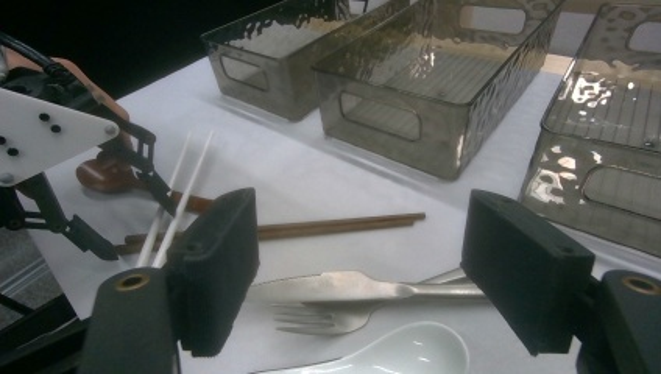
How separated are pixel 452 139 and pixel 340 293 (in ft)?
0.475

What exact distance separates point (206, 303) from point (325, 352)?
160 millimetres

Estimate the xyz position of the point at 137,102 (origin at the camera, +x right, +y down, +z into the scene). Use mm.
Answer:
(-275, -122, 482)

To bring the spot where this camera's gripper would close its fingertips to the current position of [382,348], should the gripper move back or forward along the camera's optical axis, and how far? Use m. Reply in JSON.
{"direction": "forward", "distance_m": 0.079}

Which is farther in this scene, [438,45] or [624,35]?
[438,45]

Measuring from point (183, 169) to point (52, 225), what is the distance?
5.45 inches

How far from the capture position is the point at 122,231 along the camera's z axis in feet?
0.986

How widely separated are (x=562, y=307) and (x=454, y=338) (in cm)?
12.4

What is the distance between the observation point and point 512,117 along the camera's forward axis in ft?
1.135

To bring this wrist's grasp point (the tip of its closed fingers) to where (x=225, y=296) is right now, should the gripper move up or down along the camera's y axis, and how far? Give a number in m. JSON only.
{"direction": "down", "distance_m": 0.017}

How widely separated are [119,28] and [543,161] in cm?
89.8

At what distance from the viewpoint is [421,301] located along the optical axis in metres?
0.218

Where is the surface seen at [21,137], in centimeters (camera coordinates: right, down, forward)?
(-15.9, -2.5, 17.3)

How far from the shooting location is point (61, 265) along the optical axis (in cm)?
27.9

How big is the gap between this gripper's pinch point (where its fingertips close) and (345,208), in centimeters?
17.5

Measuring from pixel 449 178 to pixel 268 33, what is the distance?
13.89 inches

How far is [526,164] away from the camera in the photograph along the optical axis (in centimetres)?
29.7

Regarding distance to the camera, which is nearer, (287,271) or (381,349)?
(381,349)

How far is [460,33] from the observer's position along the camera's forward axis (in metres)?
0.453

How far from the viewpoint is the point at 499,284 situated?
3.32 inches

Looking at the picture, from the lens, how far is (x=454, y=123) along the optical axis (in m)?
0.253

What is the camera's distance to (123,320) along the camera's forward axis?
0.052 metres

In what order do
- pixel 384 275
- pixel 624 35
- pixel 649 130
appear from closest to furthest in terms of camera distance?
pixel 384 275 → pixel 649 130 → pixel 624 35

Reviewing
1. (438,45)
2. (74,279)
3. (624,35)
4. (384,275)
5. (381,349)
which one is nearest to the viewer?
(381,349)

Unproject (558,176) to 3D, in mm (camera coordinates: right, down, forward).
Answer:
(151, -7, 222)

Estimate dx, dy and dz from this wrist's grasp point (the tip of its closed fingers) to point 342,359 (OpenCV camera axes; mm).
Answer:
(-2, 89, 76)

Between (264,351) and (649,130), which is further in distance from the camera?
(649,130)
